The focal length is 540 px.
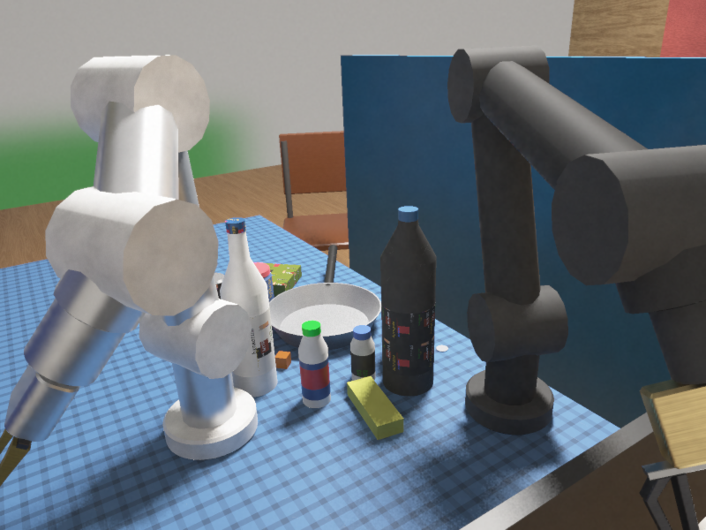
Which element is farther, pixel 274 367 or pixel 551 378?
pixel 551 378

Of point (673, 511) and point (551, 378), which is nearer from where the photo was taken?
point (673, 511)

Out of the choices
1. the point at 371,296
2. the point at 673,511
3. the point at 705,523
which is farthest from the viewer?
the point at 371,296

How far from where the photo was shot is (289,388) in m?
0.938

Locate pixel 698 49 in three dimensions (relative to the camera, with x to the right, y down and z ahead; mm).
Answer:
(1325, -824, 2081)

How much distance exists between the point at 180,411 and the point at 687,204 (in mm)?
726

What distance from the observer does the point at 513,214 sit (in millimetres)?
757

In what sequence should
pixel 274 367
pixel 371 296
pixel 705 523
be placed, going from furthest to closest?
pixel 371 296, pixel 274 367, pixel 705 523

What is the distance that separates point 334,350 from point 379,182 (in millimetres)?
929

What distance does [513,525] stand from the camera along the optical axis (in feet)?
1.417

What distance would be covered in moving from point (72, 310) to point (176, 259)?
102 millimetres

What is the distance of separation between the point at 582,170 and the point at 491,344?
1.281 ft

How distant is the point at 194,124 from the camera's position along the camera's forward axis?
637mm

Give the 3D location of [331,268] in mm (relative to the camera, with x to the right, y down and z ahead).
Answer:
(-51, 9, 1276)

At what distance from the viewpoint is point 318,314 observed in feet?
3.853

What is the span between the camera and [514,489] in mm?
712

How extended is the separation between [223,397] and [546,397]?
1.598 feet

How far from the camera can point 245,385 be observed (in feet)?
2.987

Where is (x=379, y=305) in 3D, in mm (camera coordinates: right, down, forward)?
(55, 83, 1117)

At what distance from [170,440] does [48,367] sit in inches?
13.11

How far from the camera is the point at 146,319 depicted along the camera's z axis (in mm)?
756

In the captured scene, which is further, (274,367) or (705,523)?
(274,367)

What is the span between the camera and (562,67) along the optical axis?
1156 mm
